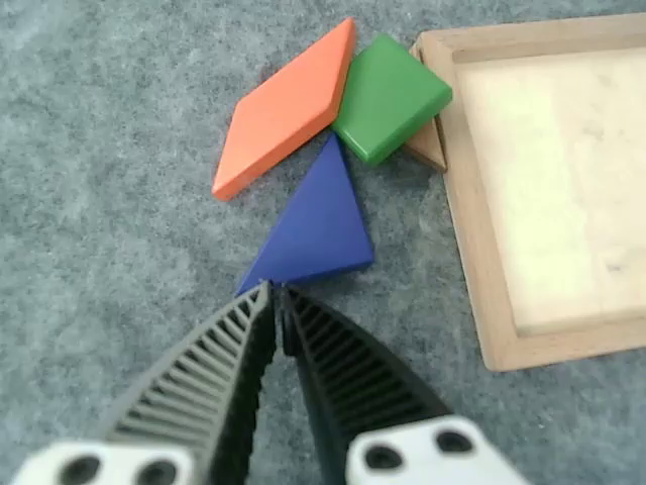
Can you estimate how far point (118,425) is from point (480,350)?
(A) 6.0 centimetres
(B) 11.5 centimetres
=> B
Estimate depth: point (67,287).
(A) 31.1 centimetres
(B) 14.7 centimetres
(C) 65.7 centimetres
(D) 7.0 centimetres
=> B
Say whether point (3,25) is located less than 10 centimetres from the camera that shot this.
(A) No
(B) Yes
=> A
